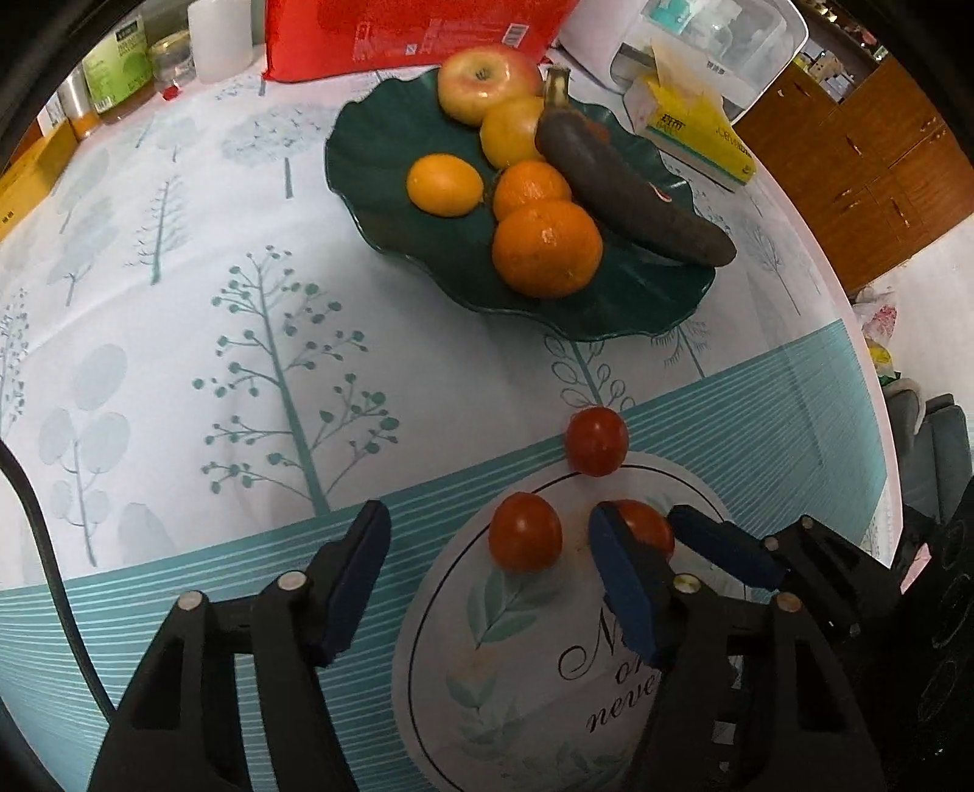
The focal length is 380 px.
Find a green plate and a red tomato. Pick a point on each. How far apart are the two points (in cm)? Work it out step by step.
Green plate: at (637, 292), depth ~ 18.0 cm
Red tomato: at (525, 526), depth ~ 12.2 cm
Gap across the image ~ 12.2 cm
Depth gap = 18.0 - 12.2 = 5.8 cm
Straight-line distance = sqrt(gap across the image**2 + depth gap**2) = sqrt(12.2**2 + 5.8**2) = 13.5 cm
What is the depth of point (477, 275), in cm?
15.3
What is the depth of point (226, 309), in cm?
13.5
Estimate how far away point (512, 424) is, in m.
0.155
